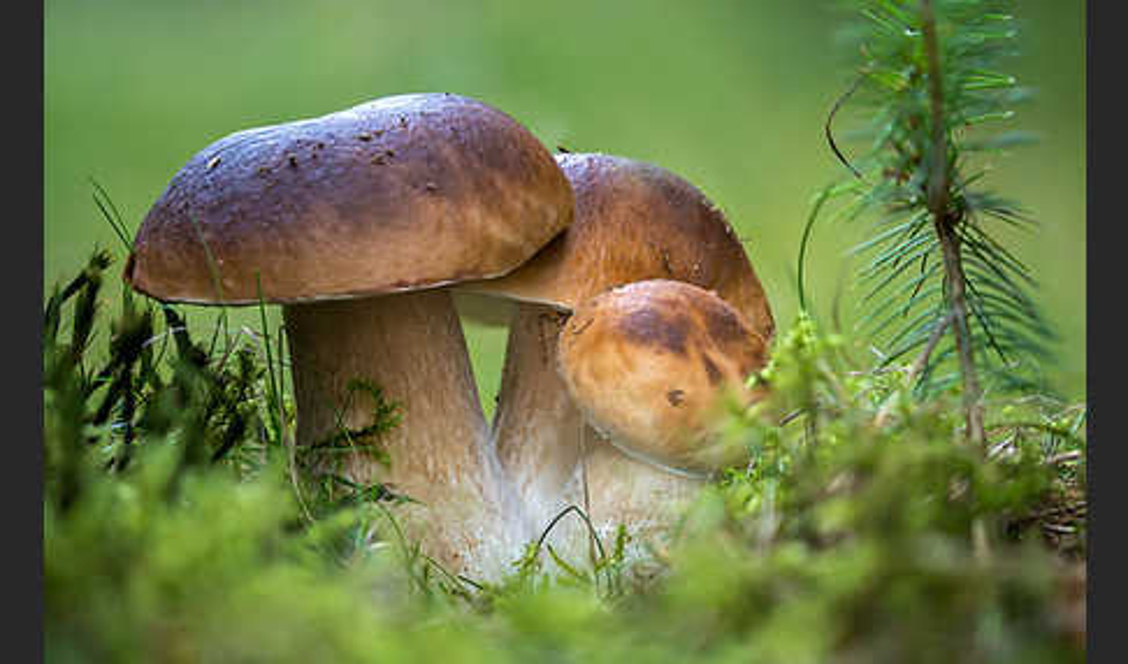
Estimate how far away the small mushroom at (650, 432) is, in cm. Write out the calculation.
Edge pixels: (659, 278), (657, 549)
Actual span: about 5.7 cm
Span in pixels = sqrt((659 - 657)^2 + (549 - 278)^2) = 271 px
Focal length: about 4650 px
Distance = focal length * actual span / span in pixels = 4650 * 5.7 / 271 = 97.8 cm
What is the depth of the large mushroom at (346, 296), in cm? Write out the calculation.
Edge pixels: (446, 95), (449, 572)
Actual span: about 10.0 cm
Span in pixels = sqrt((449 - 446)^2 + (572 - 95)^2) = 477 px
Distance = focal length * actual span / span in pixels = 4650 * 10.0 / 477 = 97.5 cm
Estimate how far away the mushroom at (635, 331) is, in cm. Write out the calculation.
Edge pixels: (580, 152), (580, 561)
Actual span: about 8.9 cm
Span in pixels = 561 - 152 = 409 px
Distance = focal length * actual span / span in pixels = 4650 * 8.9 / 409 = 101.2 cm
